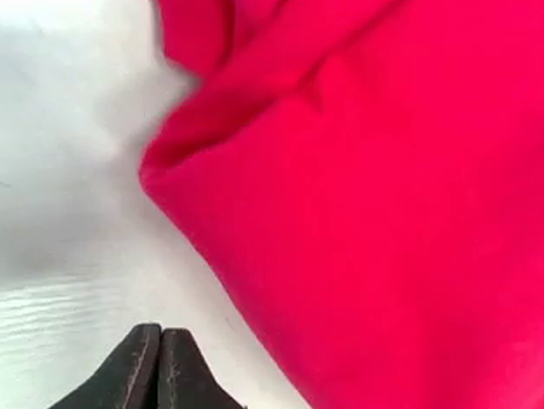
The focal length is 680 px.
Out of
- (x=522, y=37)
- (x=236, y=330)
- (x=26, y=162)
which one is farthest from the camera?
(x=236, y=330)

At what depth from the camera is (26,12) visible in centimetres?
18.1

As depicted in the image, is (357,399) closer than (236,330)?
Yes

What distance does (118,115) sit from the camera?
0.198 m

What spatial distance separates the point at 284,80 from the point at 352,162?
3.1 centimetres

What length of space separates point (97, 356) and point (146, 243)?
0.132 ft

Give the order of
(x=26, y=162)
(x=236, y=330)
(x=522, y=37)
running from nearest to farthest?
(x=26, y=162), (x=522, y=37), (x=236, y=330)

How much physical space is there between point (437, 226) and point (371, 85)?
0.149 feet

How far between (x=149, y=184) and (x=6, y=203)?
0.045m

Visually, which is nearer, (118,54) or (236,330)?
(118,54)

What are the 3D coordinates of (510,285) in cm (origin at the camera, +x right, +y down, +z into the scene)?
(6.9, 2.4, 20.6)

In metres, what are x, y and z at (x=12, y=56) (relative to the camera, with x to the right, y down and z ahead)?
(-0.071, -0.041, 0.182)

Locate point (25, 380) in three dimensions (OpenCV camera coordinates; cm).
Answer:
(-7.8, 5.5, 20.3)

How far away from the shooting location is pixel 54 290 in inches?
7.90

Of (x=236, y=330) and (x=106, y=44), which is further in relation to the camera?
(x=236, y=330)

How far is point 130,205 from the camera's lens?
0.206 m

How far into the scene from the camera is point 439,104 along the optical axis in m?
0.208

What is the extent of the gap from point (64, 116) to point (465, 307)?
129mm

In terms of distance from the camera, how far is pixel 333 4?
0.200 m

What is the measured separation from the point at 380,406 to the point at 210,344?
0.200 ft

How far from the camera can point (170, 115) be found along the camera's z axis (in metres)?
0.202

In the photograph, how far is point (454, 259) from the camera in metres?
0.205

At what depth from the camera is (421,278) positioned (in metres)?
0.204
